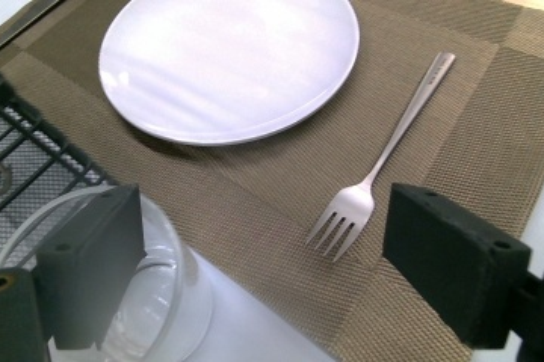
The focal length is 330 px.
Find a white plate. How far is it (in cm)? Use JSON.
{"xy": [221, 68], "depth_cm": 25.8}
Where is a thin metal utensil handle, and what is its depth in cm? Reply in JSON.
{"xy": [443, 61], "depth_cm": 24.0}
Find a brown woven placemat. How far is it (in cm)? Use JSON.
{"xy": [244, 195], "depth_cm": 21.3}
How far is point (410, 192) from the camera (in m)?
0.088
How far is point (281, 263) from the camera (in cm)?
19.1
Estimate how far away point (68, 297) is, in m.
0.065
